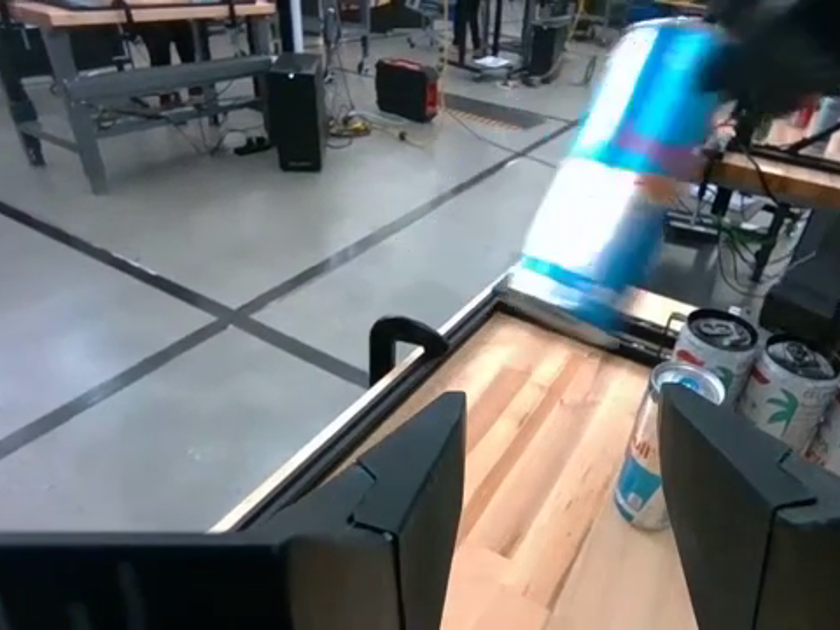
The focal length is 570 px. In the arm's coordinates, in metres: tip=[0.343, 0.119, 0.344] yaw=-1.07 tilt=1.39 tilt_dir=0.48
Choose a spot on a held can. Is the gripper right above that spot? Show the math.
Held can: at (622, 167)
Spot straight below the gripper: below the image
Error right in the image ~ 0.041 m
Error up in the image ~ 0.151 m
Image right, in the arm's axes = (cos(yaw), sin(yaw)) = (cos(-1.07), sin(-1.07)) = (0.480, -0.877)
Image up, in the arm's axes = (-sin(yaw), cos(yaw)) = (0.877, 0.480)
Move = error right * image right + error up * image up = 0.041 * (0.480, -0.877) + 0.151 * (0.877, 0.480) = (0.152, 0.037) m
Goal = tip + move = (0.343, 0.119) + (0.152, 0.037) = (0.495, 0.156) m
Distance to move = sqrt(0.152**2 + 0.037**2) = 0.156 m
Lined up (within 0.02 m)? 0.156 >= 0.02, so no
